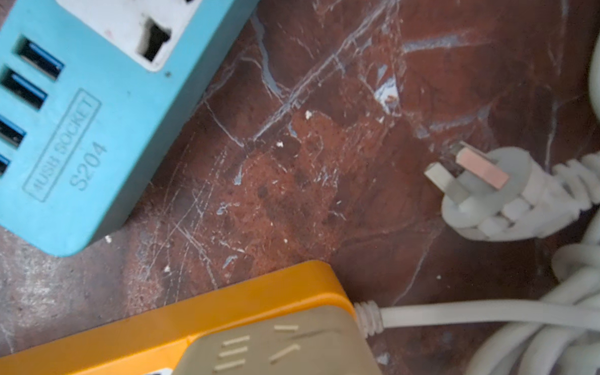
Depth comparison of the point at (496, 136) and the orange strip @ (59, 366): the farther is the point at (496, 136).
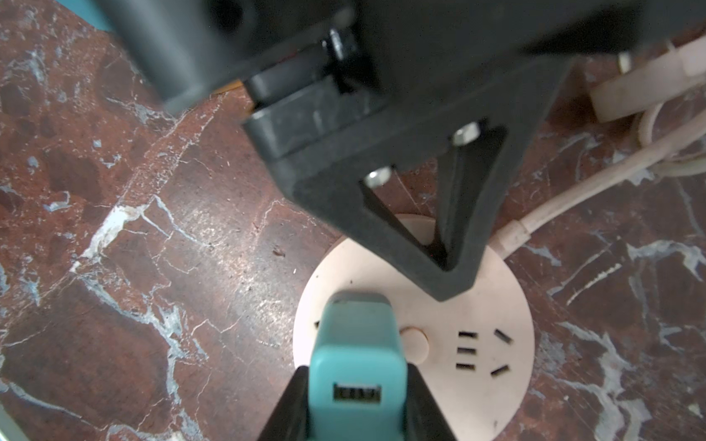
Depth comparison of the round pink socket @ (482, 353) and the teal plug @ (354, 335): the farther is the round pink socket.
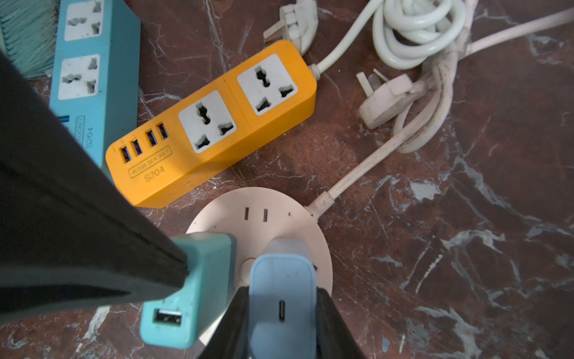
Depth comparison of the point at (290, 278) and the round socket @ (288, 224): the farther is the round socket @ (288, 224).
